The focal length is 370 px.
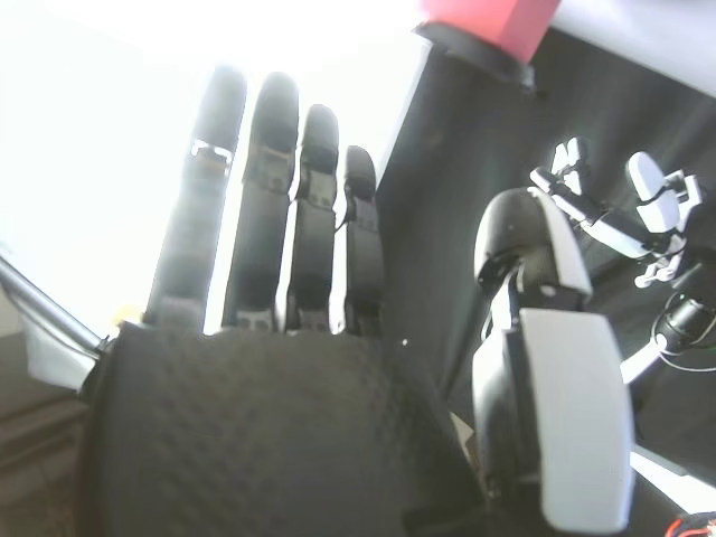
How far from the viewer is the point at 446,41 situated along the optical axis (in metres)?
0.34
